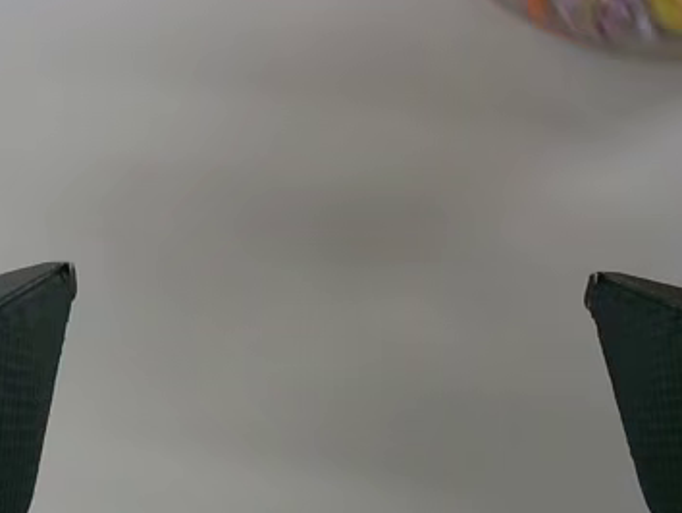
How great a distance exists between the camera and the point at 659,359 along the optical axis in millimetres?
89

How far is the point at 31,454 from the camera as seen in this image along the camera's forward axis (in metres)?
0.083

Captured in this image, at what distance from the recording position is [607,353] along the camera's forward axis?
10.1cm

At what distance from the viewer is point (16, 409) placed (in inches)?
3.05

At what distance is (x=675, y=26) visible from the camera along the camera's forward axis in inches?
8.52

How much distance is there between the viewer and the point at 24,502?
0.265 ft

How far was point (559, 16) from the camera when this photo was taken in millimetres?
225

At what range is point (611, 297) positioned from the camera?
101 millimetres

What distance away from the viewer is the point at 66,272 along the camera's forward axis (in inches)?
3.69
